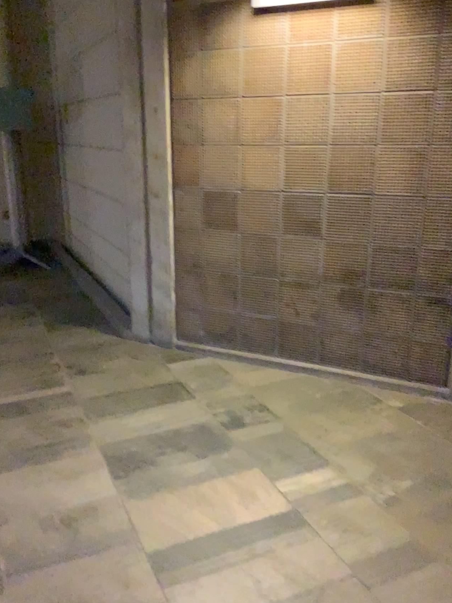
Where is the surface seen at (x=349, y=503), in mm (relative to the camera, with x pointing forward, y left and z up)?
(2249, -481, -785)

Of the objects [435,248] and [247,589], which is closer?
[247,589]

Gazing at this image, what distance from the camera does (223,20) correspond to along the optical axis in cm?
308

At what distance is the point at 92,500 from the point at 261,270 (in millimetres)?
1666

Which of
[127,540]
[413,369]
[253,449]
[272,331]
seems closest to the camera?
[127,540]

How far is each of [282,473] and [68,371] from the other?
1.56 metres

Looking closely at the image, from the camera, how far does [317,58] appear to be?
2.93 meters

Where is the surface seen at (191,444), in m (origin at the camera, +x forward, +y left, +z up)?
(2.65, 0.16, -0.66)

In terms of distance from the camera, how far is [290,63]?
2.99 metres

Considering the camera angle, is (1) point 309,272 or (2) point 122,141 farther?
(2) point 122,141

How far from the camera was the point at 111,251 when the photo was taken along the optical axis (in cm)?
471

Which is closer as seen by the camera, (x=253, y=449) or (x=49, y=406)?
(x=253, y=449)

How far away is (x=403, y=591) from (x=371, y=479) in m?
0.61

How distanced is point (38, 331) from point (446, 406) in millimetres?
2703

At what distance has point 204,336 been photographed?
12.1 feet

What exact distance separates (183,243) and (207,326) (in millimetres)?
552

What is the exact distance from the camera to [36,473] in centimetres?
242

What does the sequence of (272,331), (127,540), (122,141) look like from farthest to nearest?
(122,141) > (272,331) > (127,540)

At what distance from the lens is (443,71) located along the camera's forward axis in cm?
271

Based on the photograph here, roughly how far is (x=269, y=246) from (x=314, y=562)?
6.00 ft

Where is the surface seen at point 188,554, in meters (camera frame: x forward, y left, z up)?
(1.96, 0.13, -0.86)

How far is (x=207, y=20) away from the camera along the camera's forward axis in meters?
3.12

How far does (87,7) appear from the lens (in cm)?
449
